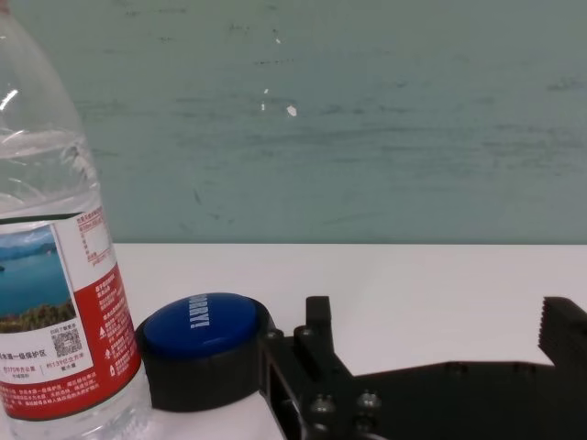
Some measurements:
Query: Between the bottle at (64,293) and the surface at (141,352), how far is it? Roughly is fine.
Result: 83 millimeters.
Query: Depth reading at the bottle at (64,293)? Roughly is fine.
Result: 229 millimeters.
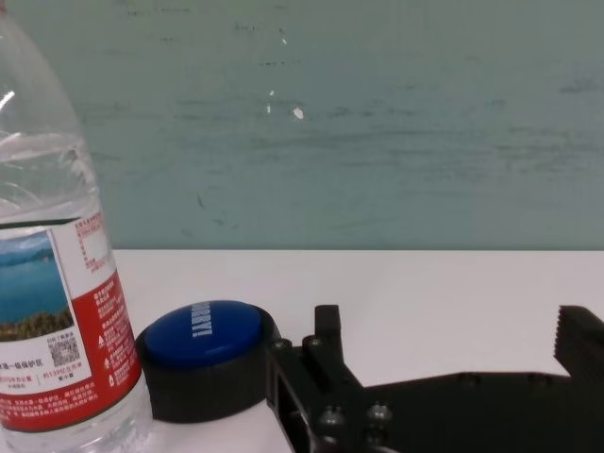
Query: Between the surface at (471,140) and the surface at (293,336), how far is it? Roughly is fine.
Result: 216 millimeters.
Query: Depth reading at the blue dome button at (206,362)? Roughly is fine.
Result: 289 millimeters.
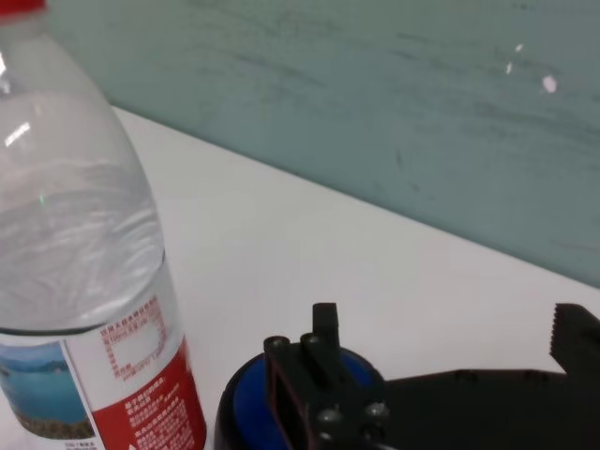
Query: Between the bottle at (85,282) and the button at (246,408), how far is it? Roughly is fine.
Result: 112 millimeters.
Query: Depth reading at the button at (246,408)? Roughly is fine.
Result: 252 millimeters.
